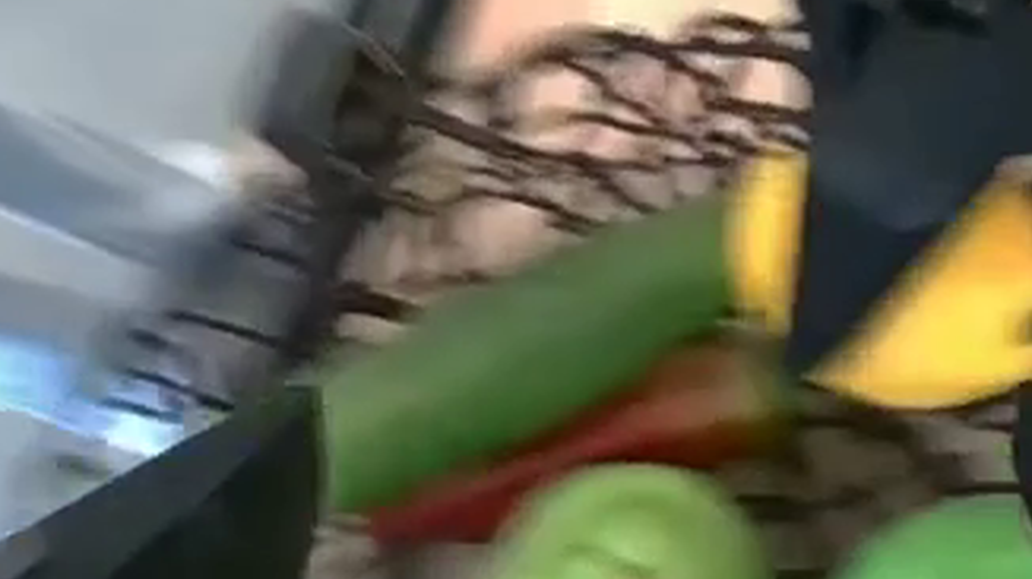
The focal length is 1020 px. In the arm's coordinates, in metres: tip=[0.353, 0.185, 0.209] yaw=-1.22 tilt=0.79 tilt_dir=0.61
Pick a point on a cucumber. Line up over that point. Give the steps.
Cucumber: pixel (517, 352)
Where the gripper would land: (759, 570)
Error right in the image ≈ -0.059 m
Error up in the image ≈ 0.057 m
Image right, in the arm's axes = (cos(yaw), sin(yaw)) = (cos(-1.22), sin(-1.22)) = (0.344, -0.939)
Image up, in the arm's axes = (-sin(yaw), cos(yaw)) = (0.939, 0.344)
Move = error right * image right + error up * image up = -0.059 * (0.344, -0.939) + 0.057 * (0.939, 0.344) = (0.033, 0.075) m
Target = tip + move = (0.353, 0.185) + (0.033, 0.075) = (0.386, 0.260) m
Length of the move = sqrt(0.033^2 + 0.075^2) = 0.082 m
Lined up before the move (within 0.02 m)? 0.082 >= 0.02, so no
